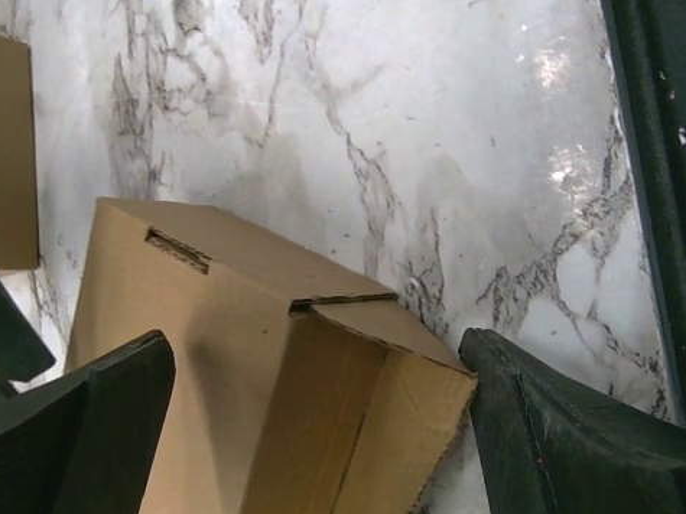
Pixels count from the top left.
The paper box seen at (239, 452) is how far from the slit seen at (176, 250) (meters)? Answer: 0.059
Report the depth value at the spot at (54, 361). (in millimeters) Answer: 222
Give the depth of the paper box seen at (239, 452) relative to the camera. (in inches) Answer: 5.7
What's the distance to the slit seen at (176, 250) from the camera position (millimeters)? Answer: 163
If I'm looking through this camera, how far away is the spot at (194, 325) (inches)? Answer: 6.1
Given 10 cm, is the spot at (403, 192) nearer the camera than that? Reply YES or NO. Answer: NO.
